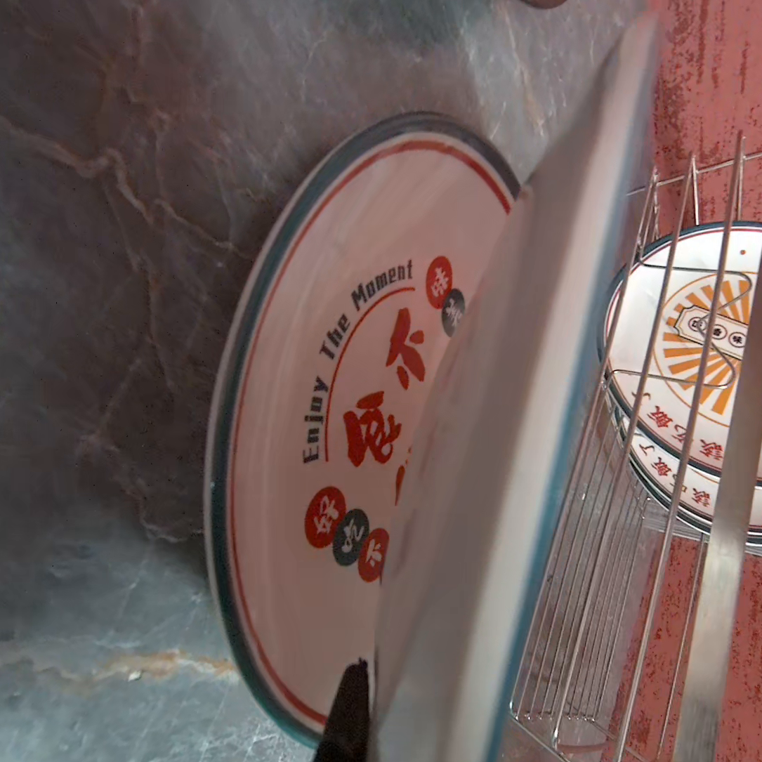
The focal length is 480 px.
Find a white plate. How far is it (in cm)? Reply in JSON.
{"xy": [364, 279], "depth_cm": 15.1}
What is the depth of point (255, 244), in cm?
12.6
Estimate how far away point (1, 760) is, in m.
0.095
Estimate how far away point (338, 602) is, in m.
0.158
